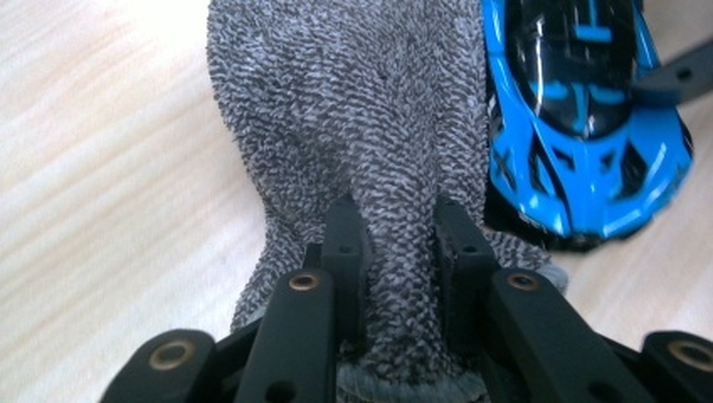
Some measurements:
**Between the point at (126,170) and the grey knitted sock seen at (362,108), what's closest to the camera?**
grey knitted sock seen at (362,108)

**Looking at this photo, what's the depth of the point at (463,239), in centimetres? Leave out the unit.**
7.5

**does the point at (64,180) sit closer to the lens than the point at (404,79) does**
No.

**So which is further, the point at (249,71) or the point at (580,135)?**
point at (580,135)

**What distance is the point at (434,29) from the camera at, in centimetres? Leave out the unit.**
10.0

